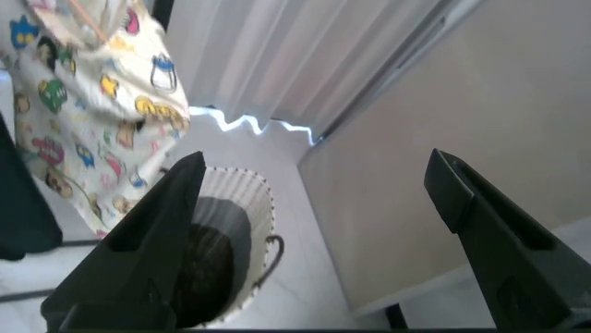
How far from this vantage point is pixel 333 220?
145.1 cm

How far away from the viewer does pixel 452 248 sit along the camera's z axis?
102.9cm

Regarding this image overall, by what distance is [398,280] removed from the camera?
1176 millimetres

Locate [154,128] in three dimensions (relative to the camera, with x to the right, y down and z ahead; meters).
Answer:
(-0.169, -0.048, 0.363)

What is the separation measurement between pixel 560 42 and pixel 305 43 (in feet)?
2.931

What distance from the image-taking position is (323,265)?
56.20 inches

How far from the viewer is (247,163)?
151.1cm

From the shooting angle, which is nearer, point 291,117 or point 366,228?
point 366,228

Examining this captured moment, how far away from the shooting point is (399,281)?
1172 millimetres

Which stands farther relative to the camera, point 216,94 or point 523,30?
point 216,94

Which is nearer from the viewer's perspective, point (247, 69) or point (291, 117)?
point (247, 69)

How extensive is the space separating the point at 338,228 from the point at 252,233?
584mm

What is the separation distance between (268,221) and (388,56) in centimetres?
110.4

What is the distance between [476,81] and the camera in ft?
3.347

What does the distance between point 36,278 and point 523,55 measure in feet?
5.341

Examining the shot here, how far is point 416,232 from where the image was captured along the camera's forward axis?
1.133m

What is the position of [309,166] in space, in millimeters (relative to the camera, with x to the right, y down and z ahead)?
(86, -8, 1619)

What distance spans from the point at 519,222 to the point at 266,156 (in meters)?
1.474

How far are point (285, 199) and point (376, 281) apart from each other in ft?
1.863

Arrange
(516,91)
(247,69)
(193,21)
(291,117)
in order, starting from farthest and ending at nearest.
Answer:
(291,117) → (247,69) → (193,21) → (516,91)

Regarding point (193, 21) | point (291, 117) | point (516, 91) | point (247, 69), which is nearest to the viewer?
point (516, 91)

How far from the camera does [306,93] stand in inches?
64.90

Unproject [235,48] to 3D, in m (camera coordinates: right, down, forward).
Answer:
(-0.251, -0.509, 1.276)
